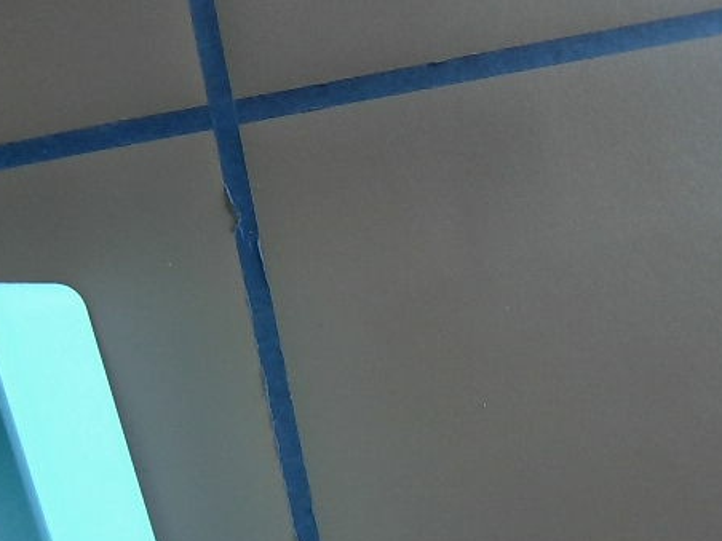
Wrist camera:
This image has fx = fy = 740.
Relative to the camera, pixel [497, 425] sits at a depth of 0.315 m.
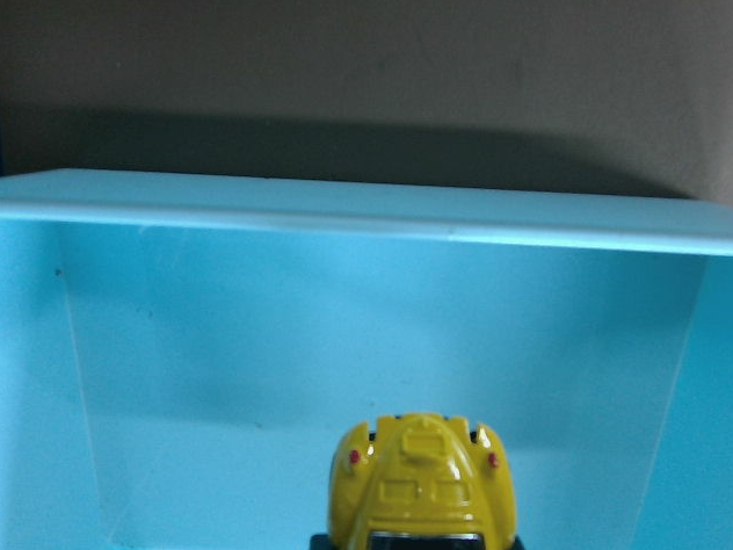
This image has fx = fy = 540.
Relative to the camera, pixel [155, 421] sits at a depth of 0.283 m.
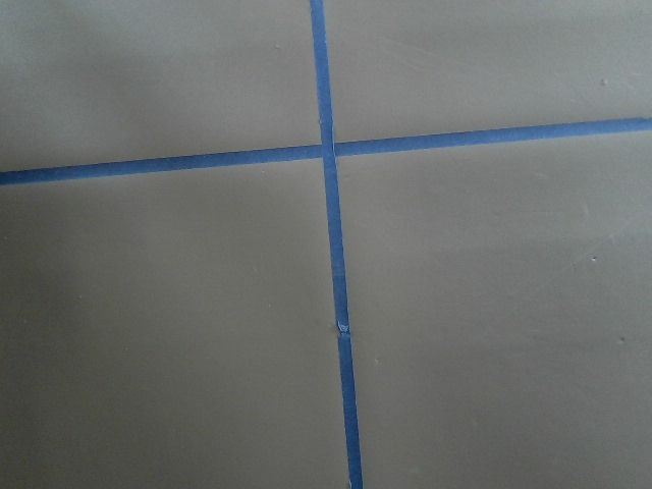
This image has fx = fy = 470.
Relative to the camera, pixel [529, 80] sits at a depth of 0.348 m.
